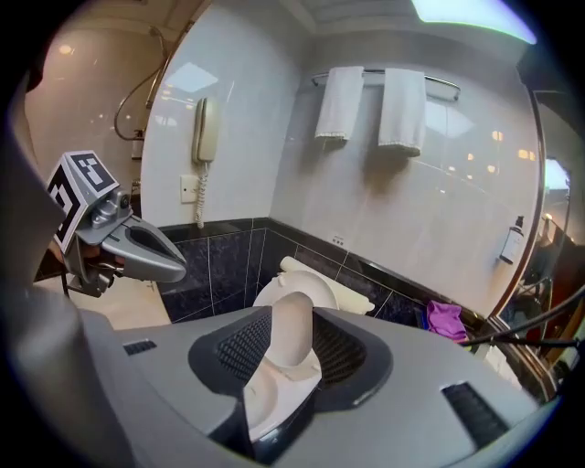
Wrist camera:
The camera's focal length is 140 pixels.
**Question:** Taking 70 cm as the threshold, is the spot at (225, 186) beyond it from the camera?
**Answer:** no

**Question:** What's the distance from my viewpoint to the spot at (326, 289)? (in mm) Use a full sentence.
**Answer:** The spot at (326, 289) sits 413 mm from the camera.

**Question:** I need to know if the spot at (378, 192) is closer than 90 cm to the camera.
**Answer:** yes

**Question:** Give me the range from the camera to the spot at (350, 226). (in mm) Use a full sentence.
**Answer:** Seen from the camera, the spot at (350, 226) lies at a depth of 520 mm.

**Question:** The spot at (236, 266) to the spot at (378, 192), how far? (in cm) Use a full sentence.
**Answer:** Going straight from the spot at (236, 266) to the spot at (378, 192) covers 74.2 cm.

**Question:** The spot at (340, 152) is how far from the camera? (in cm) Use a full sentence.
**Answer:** The spot at (340, 152) sits 48.3 cm from the camera.

